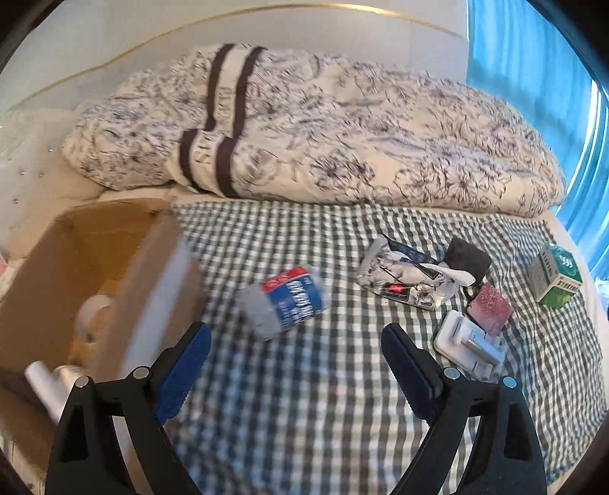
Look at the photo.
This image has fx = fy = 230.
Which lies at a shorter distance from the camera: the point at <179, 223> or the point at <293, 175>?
The point at <179, 223> is closest.
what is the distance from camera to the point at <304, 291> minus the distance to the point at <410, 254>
Something like -4.8 centimetres.
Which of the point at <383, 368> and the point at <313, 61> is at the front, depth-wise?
The point at <383, 368> is closer.
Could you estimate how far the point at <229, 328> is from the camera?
I'd say 26.3 centimetres.
